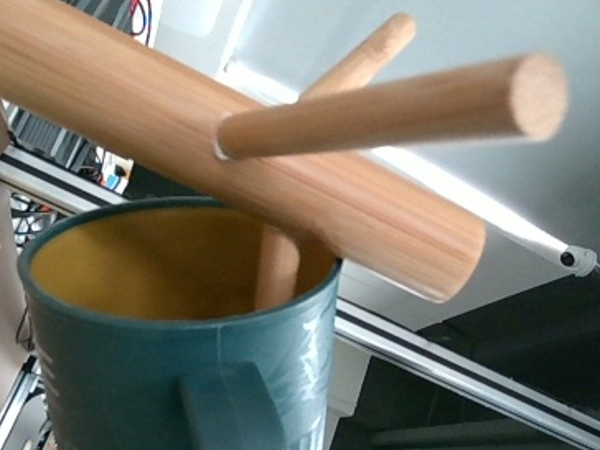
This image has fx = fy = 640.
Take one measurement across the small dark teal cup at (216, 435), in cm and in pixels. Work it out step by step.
Physical span ≈ 6.3 cm
Edges: (53, 420), (320, 445)
Span in the image = √((320 − 53)² + (445 − 420)²) = 268 px
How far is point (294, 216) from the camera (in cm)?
15.6
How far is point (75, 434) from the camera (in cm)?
14.1
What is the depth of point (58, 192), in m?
0.76
